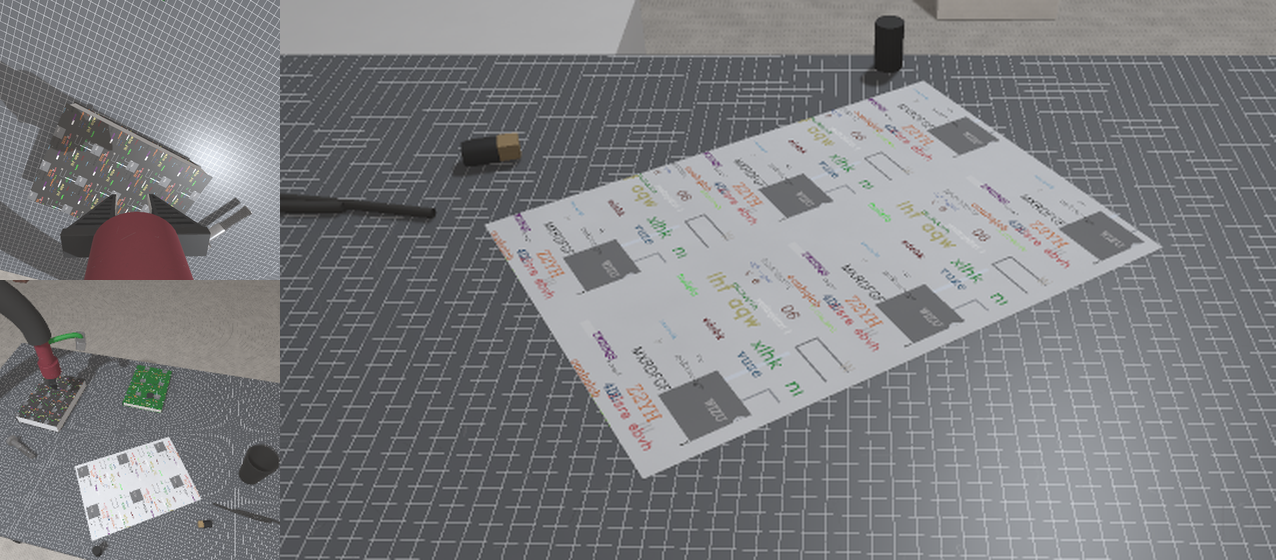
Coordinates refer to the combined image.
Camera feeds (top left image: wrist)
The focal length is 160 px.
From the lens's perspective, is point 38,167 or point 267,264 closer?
point 38,167

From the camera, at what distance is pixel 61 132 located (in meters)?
0.185

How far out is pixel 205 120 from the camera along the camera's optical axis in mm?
236

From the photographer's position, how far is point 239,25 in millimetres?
205

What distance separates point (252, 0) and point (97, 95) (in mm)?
218

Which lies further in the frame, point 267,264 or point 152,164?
point 267,264

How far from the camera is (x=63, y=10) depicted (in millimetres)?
178

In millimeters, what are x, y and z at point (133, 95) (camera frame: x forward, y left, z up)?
(215, 9, 61)

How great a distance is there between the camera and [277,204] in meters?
0.297

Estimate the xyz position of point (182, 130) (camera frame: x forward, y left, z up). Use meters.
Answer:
(0.237, -0.061, 0.014)

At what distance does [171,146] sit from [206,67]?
11.6cm

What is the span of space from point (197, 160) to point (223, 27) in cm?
17.8

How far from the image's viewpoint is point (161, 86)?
215mm

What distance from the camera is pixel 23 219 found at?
0.830 ft

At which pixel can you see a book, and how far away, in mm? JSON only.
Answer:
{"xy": [110, 167], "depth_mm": 206}

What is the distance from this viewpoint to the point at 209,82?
8.70 inches

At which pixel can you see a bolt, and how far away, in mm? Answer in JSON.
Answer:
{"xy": [228, 223], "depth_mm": 275}

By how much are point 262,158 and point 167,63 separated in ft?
0.692
